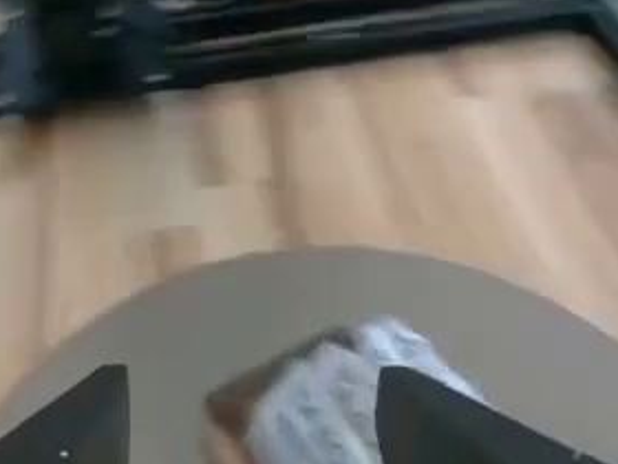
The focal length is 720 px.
point x=276, y=100 to point x=402, y=268 straight line (centimetres) = 16.8
farther item, point x=219, y=71 vs point x=402, y=268 = point x=219, y=71
point x=570, y=144 depth from viewpoint (centimetres) = 48.3
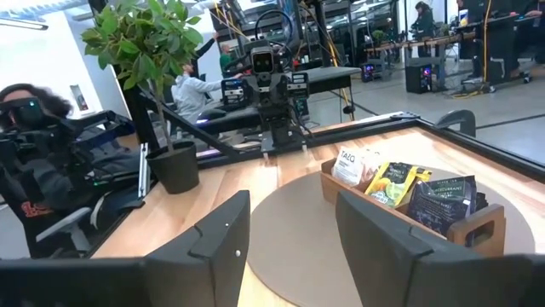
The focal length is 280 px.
point x=243, y=78 to point x=74, y=74 straight line (centimetres) = 486.8
farther item, point x=243, y=78 vs point x=511, y=88 = point x=511, y=88
point x=80, y=21 depth from viewpoint (centimetres) = 436.2
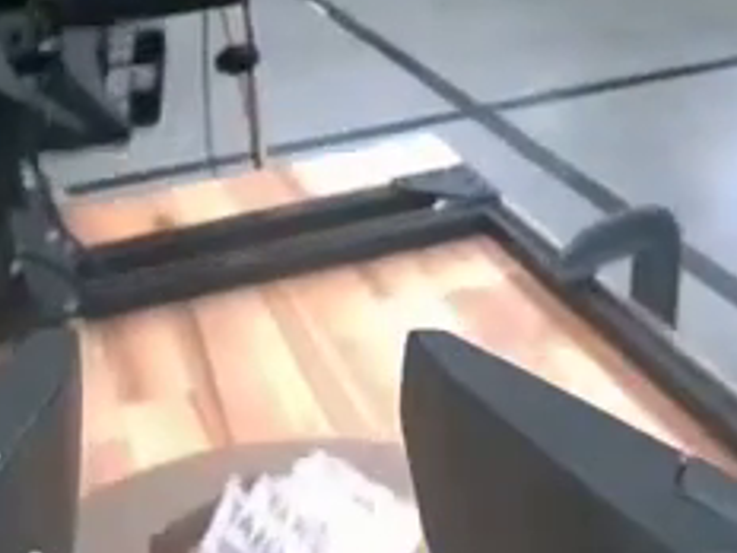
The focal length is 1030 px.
point x=532, y=20 to point x=614, y=125 straight line (centimetres) = 95.3
farther item, point x=532, y=20 vs point x=446, y=389 = point x=532, y=20
point x=490, y=510 depth from viewpoint (centimetres) = 9.1
